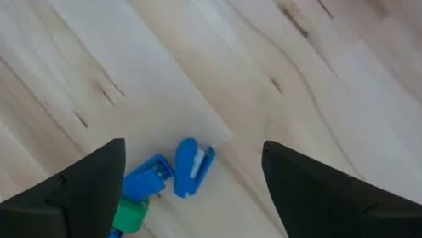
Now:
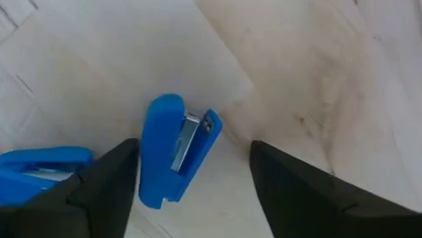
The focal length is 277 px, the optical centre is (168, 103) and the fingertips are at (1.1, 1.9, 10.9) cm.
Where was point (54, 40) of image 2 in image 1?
[132, 112]
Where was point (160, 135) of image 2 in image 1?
[185, 158]
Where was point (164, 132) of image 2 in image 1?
[187, 156]
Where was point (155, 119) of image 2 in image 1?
[182, 150]
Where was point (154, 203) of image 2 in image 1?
[181, 194]
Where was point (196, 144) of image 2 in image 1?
[203, 164]
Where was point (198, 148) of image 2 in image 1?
[204, 166]
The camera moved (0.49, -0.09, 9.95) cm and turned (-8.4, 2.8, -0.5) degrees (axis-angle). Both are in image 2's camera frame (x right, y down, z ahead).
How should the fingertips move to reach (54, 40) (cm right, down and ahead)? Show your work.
Same point in image 1: (132, 112)
Lens distortion: small
Corrected for the turn = (132, 112) rotated by (8.4, -2.8, 0.5) degrees = (118, 71)
Shift in x = 118 - 54 = 64 px
Pixels from centre = 118 - 168 = -50 px
Depth = (focal length * move right - pixels from centre * move ahead) / shift = (277 * 0.49 - (-50) * 9.95) / 64 = (135.73 - (-497.5)) / 64 = 633.23 / 64 = 9.9 cm
Right of the camera = (x - centre x) * depth / focal length = (54 - 168) * 9.9 / 277 = -4.1 cm
Down from the camera = (y - centre y) * depth / focal length = (40 - 103) * 9.9 / 277 = -2.3 cm
From the fingertips = (right, down, depth) - fingertips = (-4.1, -2.3, 9.9) - (1.1, 1.9, 10.9) = (-5.2, -4.2, -1.0) cm
If I closed now, would that point be between the fingertips? no
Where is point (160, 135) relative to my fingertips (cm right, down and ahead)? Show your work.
Same point in image 1: (185, 158)
Lens distortion: small
Corrected for the turn = (185, 158) rotated by (8.4, -2.8, 0.5) degrees = (171, 117)
Shift in y = 117 - 135 = -18 px
Pixels from centre = 117 - 103 = 14 px
Depth = (focal length * move down - pixels from centre * move ahead) / shift = (277 * (-0.09) - 14 * 9.95) / (-18) = (-24.93 - 139.3) / (-18) = -164.23 / (-18) = 9.1 cm
Right of the camera = (x - centre x) * depth / focal length = (160 - 168) * 9.1 / 277 = -0.3 cm
Down from the camera = (y - centre y) * depth / focal length = (135 - 103) * 9.1 / 277 = 1.1 cm
From the fingertips = (right, down, depth) - fingertips = (-0.3, 1.1, 9.1) - (1.1, 1.9, 10.9) = (-1.4, -0.8, -1.8) cm
If I closed now, would that point be between the fingertips? maybe
